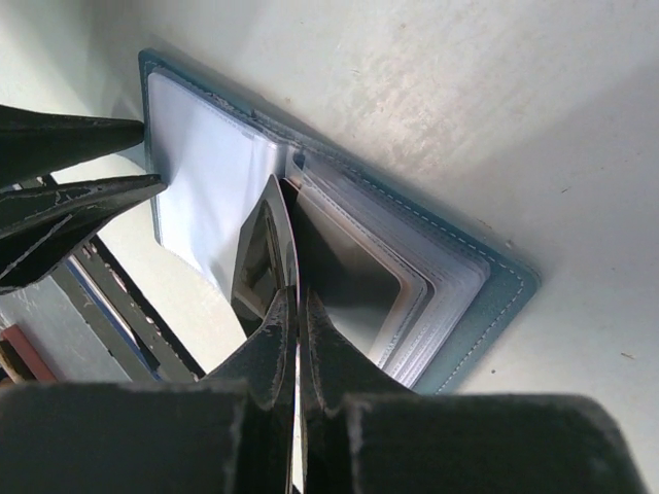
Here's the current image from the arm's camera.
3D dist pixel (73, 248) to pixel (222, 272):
68 millimeters
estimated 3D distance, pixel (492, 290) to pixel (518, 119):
46 millimeters
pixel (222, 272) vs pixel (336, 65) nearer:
pixel (336, 65)
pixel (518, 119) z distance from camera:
105 millimeters
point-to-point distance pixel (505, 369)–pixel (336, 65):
106 millimeters
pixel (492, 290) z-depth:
125 millimeters
